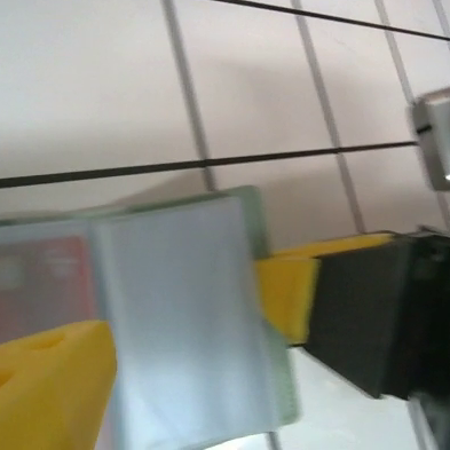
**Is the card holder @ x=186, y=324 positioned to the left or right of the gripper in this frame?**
left

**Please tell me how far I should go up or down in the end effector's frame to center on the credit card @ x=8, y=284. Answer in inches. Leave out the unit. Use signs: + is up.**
-1.3

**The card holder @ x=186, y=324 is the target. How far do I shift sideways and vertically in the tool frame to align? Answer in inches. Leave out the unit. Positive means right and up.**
-1.6, -2.6

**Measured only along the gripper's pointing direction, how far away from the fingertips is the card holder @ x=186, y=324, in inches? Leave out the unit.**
2.9

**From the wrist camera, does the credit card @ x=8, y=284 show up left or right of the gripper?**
left

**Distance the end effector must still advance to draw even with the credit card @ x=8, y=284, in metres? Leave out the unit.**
0.056

